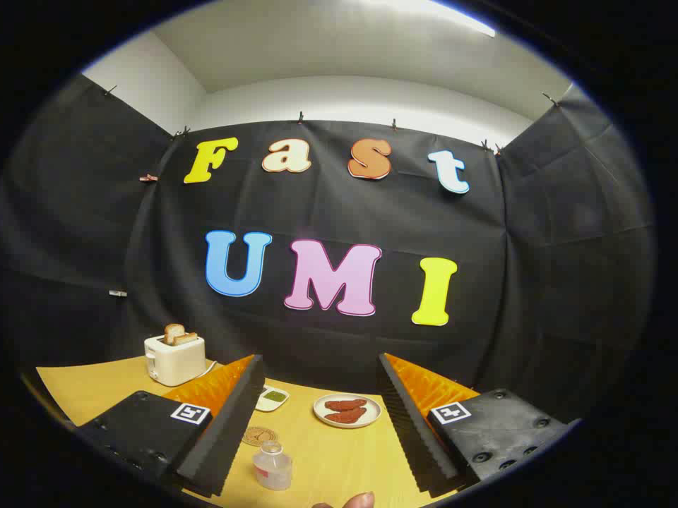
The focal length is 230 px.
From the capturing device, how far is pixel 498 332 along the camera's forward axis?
0.740 metres

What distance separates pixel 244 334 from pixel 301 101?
1542 millimetres

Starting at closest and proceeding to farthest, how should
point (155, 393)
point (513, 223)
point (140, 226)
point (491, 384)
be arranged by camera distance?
1. point (155, 393)
2. point (491, 384)
3. point (513, 223)
4. point (140, 226)

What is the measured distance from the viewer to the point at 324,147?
3.213 feet

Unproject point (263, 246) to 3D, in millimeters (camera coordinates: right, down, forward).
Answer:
(-299, -36, 888)

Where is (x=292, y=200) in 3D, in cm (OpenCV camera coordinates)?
(-19.2, -25.9, 92.5)

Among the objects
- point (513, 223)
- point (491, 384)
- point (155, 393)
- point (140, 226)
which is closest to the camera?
point (155, 393)

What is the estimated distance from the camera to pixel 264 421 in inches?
15.89

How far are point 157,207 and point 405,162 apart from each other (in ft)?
4.337

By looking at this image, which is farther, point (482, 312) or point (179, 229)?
point (179, 229)

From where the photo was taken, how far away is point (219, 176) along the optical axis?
3.229 ft

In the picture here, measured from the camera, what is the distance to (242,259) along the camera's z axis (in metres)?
0.885

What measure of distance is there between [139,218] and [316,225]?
3.433ft

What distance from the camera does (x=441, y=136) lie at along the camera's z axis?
3.218ft

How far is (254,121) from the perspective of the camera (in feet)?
3.707

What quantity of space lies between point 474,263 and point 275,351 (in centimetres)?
89.3

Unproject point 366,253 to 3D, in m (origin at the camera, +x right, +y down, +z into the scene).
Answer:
(0.102, -0.002, 0.858)

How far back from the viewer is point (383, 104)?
1.123m

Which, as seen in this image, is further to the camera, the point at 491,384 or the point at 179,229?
the point at 179,229

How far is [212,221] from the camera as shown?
36.72 inches

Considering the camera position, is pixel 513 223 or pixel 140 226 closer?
pixel 513 223

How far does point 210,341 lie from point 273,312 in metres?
0.355

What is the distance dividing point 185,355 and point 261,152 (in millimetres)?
1060
